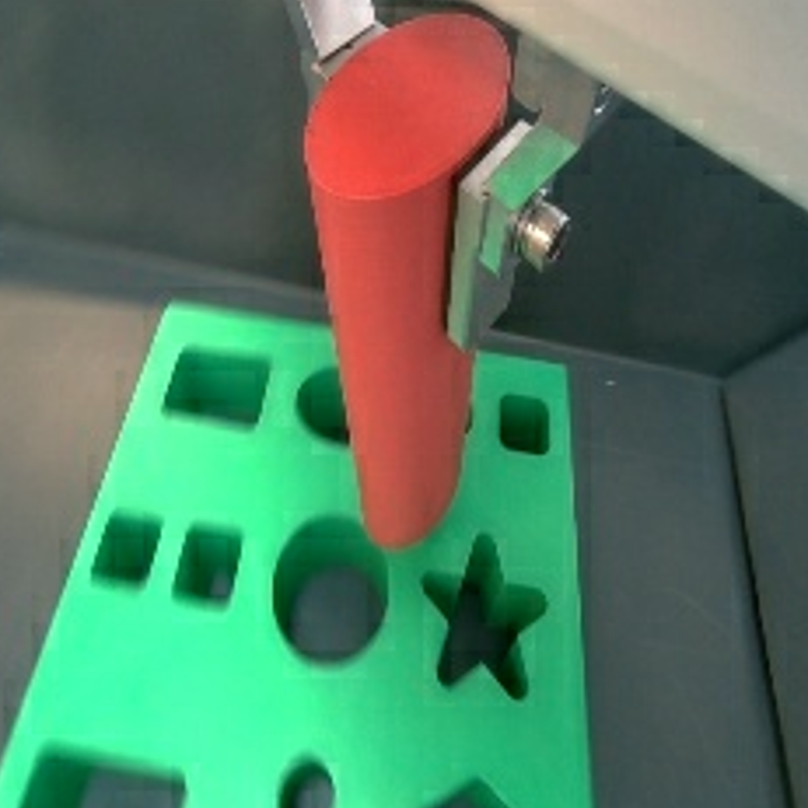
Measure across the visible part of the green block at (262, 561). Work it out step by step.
Real span ≈ 22.7 cm
Edge pixels: (75, 561), (575, 561)
Span in pixels = 575 - 75 = 500 px
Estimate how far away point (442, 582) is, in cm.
25.1
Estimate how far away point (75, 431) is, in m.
0.330
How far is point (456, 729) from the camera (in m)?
0.218
